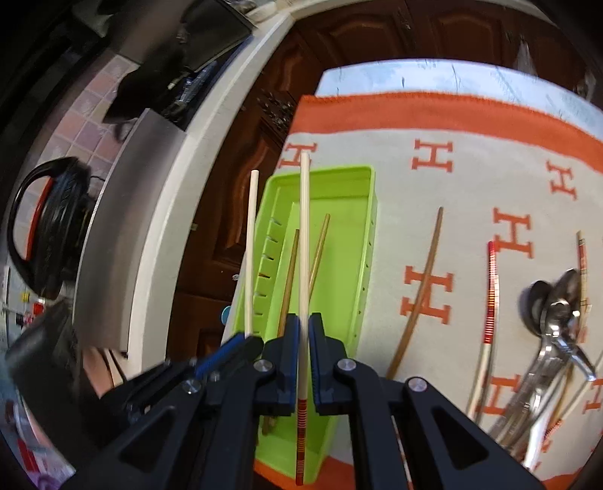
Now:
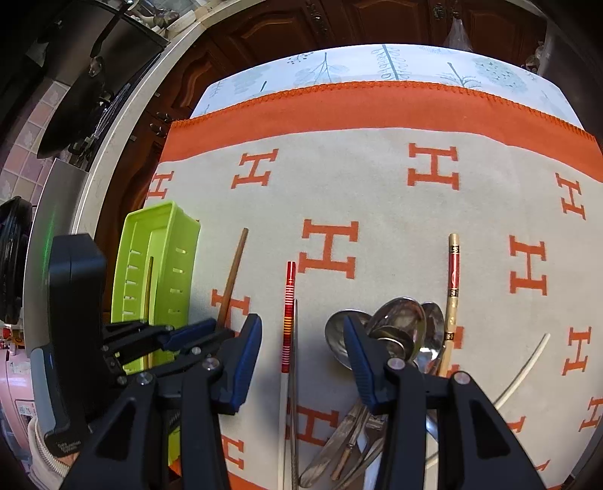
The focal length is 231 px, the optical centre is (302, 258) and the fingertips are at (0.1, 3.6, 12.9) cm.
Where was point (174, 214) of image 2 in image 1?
[373, 179]
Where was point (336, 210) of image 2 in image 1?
[513, 204]
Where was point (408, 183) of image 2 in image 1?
[551, 190]
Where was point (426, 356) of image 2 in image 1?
[574, 319]
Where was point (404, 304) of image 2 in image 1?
[574, 273]
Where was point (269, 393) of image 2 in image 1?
[467, 368]
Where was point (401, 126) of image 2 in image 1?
[538, 145]
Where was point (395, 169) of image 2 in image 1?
[542, 178]
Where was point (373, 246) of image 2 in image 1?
[540, 235]
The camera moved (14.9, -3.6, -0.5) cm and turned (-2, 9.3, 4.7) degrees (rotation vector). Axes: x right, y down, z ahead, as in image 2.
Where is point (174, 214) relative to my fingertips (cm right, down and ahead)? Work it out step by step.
In image 1: (373, 179)
Lens distortion: too large to triangulate
Estimated depth ≈ 19.6 cm
Right of the camera ≈ -12.4 cm
Down from the camera ≈ -4.3 cm
From the fingertips = (right, down, depth) - fingertips = (-12.4, -4.3, 19.6) - (0.1, 3.6, 12.9) = (-12.5, -7.9, 6.7) cm
Between the fingers? no
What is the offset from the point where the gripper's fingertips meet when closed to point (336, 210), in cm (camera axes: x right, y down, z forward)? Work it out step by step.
In image 1: (513, 204)
Lens distortion: too large to triangulate
Estimated depth ≈ 18.3 cm
Right of the camera = (x - centre x) · depth / focal length = (336 - 302) · 18.3 / 231 = 2.7 cm
Down from the camera = (y - centre y) · depth / focal length = (210 - 258) · 18.3 / 231 = -3.8 cm
From the fingertips = (right, down, depth) - fingertips = (2.7, -3.8, 18.3) - (0.1, 3.6, 12.9) = (2.6, -7.4, 5.4) cm
Between the fingers? no
